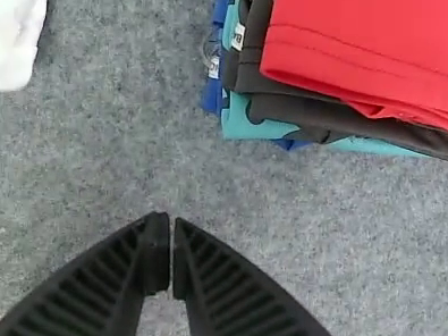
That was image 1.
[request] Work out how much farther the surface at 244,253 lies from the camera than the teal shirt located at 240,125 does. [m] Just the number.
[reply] 0.049
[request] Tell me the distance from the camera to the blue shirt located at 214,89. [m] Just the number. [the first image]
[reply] 0.237
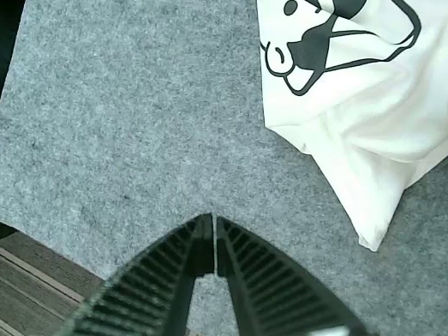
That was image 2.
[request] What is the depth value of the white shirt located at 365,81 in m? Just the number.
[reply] 0.214
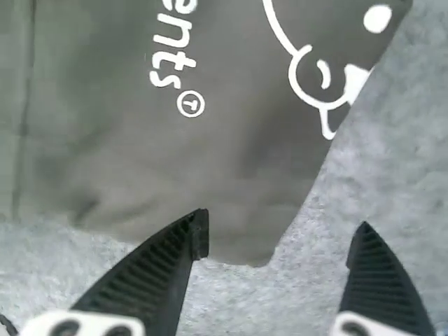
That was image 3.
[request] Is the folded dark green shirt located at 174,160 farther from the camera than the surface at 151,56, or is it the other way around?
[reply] folded dark green shirt located at 174,160
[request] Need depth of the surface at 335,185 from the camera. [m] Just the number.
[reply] 0.182
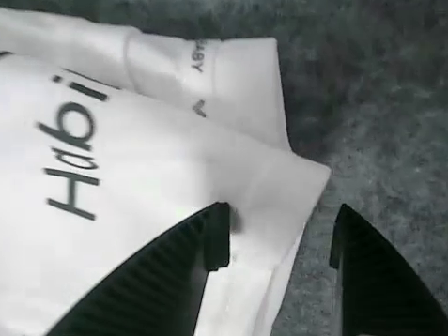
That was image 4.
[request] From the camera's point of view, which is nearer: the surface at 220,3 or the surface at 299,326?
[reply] surface at 220,3
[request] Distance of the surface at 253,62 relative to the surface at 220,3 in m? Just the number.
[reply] 0.032
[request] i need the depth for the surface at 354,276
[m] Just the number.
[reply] 0.098
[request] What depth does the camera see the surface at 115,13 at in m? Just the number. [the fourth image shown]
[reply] 0.147
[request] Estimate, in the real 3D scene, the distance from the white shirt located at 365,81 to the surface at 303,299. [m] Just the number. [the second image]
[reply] 0.156
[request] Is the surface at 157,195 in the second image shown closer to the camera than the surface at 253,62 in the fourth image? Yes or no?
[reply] No.
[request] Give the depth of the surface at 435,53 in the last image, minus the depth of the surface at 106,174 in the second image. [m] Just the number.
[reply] -0.201
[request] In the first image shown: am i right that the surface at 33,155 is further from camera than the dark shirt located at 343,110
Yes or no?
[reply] Yes.
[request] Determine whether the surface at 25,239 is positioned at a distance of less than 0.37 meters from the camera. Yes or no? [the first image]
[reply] Yes.
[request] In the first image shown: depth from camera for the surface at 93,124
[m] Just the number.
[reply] 0.241
